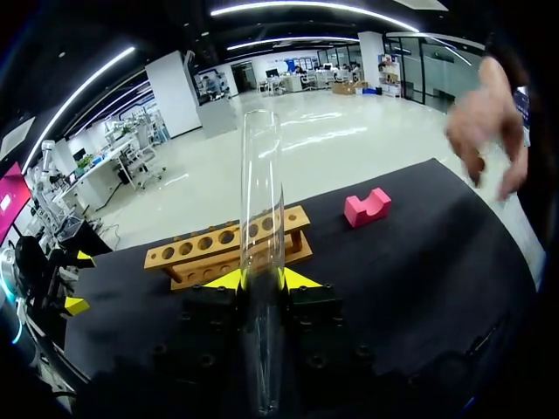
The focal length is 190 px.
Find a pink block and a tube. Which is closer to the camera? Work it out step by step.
Pink block: pixel (373, 209), depth ≈ 29.0 cm
Tube: pixel (263, 248), depth ≈ 9.5 cm
Depths: 9.5 < 29.0
Answer: tube
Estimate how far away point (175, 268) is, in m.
0.280
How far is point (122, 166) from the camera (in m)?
2.388
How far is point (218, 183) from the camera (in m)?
2.078
